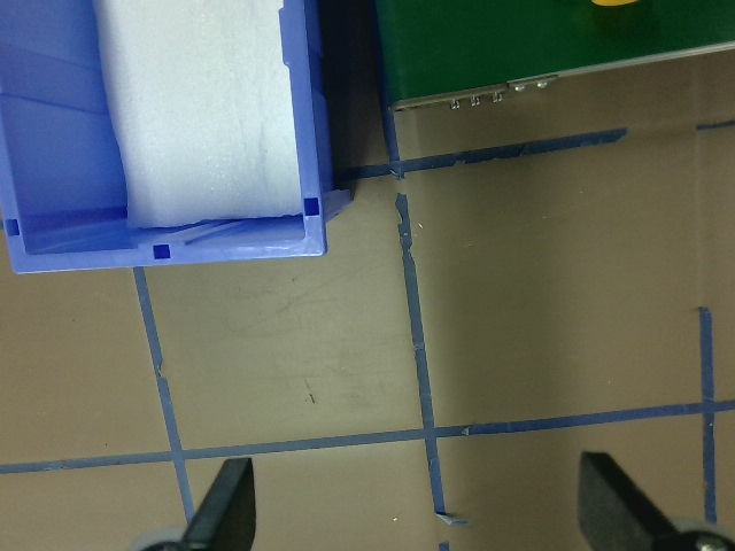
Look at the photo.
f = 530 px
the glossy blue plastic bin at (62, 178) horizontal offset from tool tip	22.3 cm to the left
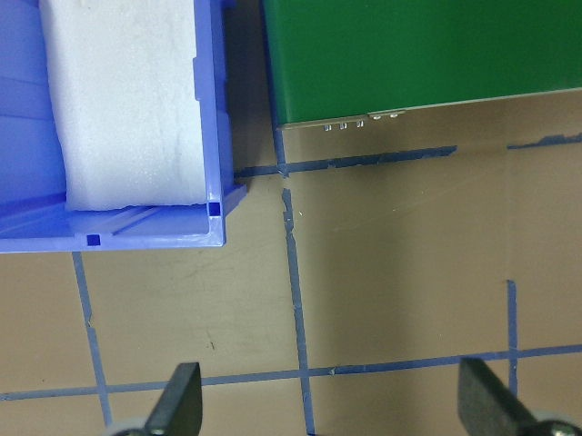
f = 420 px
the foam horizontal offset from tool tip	17.5 cm to the left
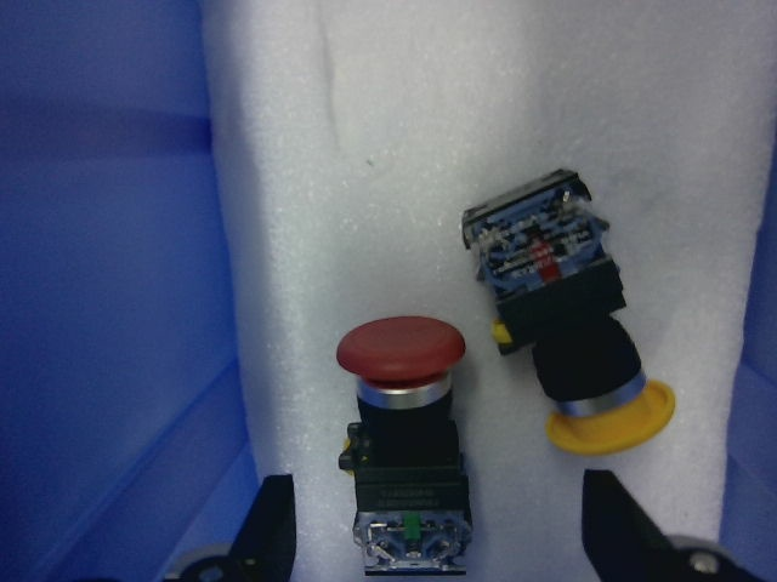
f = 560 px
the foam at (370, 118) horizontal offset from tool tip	2.0 cm to the left
